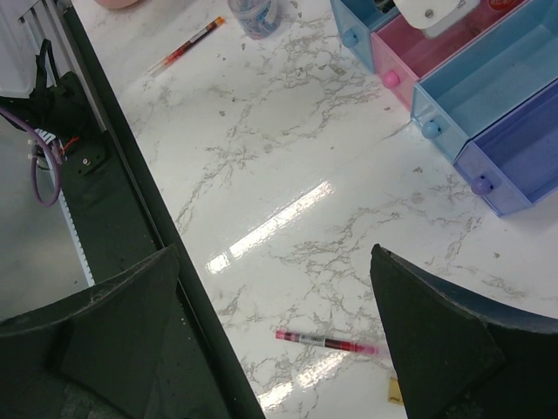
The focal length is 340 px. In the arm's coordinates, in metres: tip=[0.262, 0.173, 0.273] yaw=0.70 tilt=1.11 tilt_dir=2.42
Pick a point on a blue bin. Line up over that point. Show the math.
Blue bin: at (483, 83)
Where the gripper would land: (342, 275)
Gap right in the image ≈ 0.168 m
Gap up in the image ≈ 0.205 m
Image right, in the arm's axes = (cos(yaw), sin(yaw)) = (cos(0.70), sin(0.70)) = (0.765, 0.644)
Image up, in the arm's axes = (-sin(yaw), cos(yaw)) = (-0.644, 0.765)
Move = gap right * image right + gap up * image up = 0.168 * (0.765, 0.644) + 0.205 * (-0.644, 0.765) = (-0.003, 0.265) m
Target = tip + move = (0.262, 0.173) + (-0.003, 0.265) = (0.259, 0.438) m
Length of the move = sqrt((-0.003)^2 + 0.265^2) = 0.265 m
Lined up to begin with (within 0.02 m)? 0.265 >= 0.02, so no
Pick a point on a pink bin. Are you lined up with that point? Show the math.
Pink bin: at (404, 41)
Where the gripper would land: (342, 275)
Gap right in the image ≈ 0.089 m
Gap up in the image ≈ 0.261 m
Image right, in the arm's axes = (cos(yaw), sin(yaw)) = (cos(0.70), sin(0.70)) = (0.765, 0.644)
Image up, in the arm's axes = (-sin(yaw), cos(yaw)) = (-0.644, 0.765)
Move = gap right * image right + gap up * image up = 0.089 * (0.765, 0.644) + 0.261 * (-0.644, 0.765) = (-0.100, 0.257) m
Target = tip + move = (0.262, 0.173) + (-0.100, 0.257) = (0.162, 0.430) m
Length of the move = sqrt((-0.100)^2 + 0.257^2) = 0.276 m
Lined up (within 0.02 m)? 0.276 >= 0.02, so no
